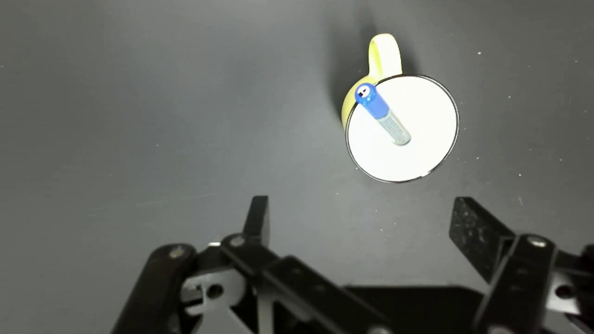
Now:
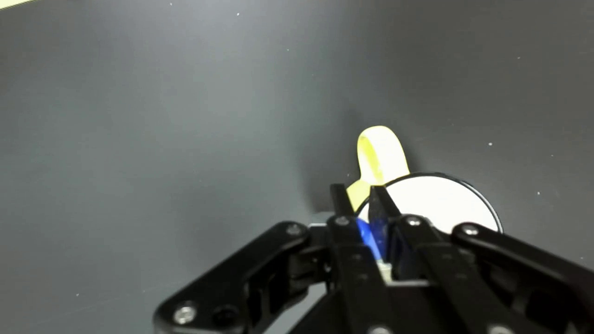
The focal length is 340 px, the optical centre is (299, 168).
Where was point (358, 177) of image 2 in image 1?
[367, 73]
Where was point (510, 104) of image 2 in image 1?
[504, 19]
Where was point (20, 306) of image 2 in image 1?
[118, 149]
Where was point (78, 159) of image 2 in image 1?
[151, 43]
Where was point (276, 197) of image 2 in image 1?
[302, 84]
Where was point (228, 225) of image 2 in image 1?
[264, 103]
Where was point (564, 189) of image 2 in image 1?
[531, 96]
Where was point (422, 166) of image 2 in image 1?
[419, 68]
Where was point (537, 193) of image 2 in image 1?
[508, 97]
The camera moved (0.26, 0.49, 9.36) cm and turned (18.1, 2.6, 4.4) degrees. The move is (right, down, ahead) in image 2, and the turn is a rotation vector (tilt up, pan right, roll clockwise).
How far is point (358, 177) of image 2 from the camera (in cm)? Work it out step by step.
Match in image 1: (367, 73)
Lens distortion: small
Without the rotation = (367, 73) rotated by (-18.1, -2.6, -4.4) degrees = (346, 179)
Shift in x = 346 − 358 = -12 px
Pixels from centre = 346 − 299 = 47 px
Depth = (focal length × move right − pixels from centre × move ahead) ÷ shift = (340 × 0.26 − 47 × 9.36) ÷ (-12) = (88.4 − 439.92) ÷ (-12) = -351.52 ÷ (-12) = 29.3 cm
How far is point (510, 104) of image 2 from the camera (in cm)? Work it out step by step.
Match in image 1: (504, 19)
Lens distortion: small
Without the rotation = (504, 19) rotated by (-18.1, -2.6, -4.4) degrees = (461, 124)
Shift in x = 461 − 510 = -49 px
Pixels from centre = 461 − 299 = 162 px
Depth = (focal length × move right − pixels from centre × move ahead) ÷ shift = (340 × 0.26 − 162 × 9.36) ÷ (-49) = (88.4 − 1516.32) ÷ (-49) = -1427.92 ÷ (-49) = 29.1 cm
